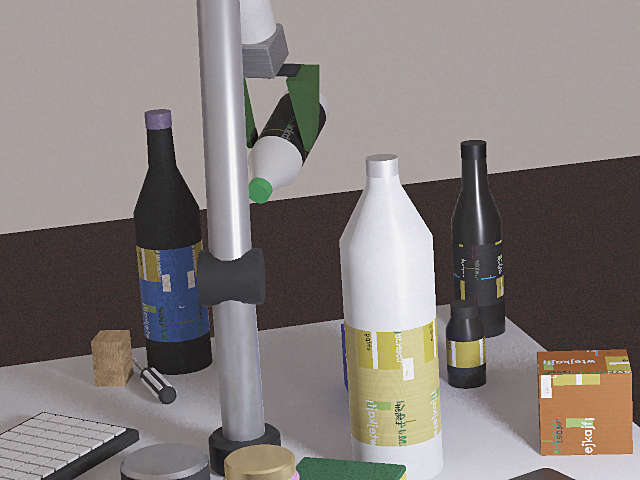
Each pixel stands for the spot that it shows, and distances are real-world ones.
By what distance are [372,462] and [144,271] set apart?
0.442 meters

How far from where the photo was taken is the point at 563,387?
5.364 feet

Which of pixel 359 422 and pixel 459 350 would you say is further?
pixel 459 350

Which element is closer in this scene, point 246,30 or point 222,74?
point 222,74

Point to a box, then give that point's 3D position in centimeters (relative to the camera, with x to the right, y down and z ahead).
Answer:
[585,402], at (25.7, 15.8, 163.7)

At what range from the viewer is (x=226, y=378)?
64.39 inches

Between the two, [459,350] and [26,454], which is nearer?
[26,454]

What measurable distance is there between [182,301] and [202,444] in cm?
23.4

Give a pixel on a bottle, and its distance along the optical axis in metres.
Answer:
(478, 241), 1.968 metres

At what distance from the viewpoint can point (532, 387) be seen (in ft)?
6.026

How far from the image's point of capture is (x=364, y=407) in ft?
5.254

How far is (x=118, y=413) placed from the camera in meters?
1.839

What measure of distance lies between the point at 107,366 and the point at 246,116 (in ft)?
1.245

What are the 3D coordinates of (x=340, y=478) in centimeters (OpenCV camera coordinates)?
(1.9, 22.2, 157.4)

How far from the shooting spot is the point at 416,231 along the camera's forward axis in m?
1.563

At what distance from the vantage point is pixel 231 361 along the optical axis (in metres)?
1.628

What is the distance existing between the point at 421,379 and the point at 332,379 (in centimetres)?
32.0

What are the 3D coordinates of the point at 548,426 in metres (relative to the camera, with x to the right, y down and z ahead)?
(0.223, 0.182, 1.648)

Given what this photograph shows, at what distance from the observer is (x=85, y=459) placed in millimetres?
1686
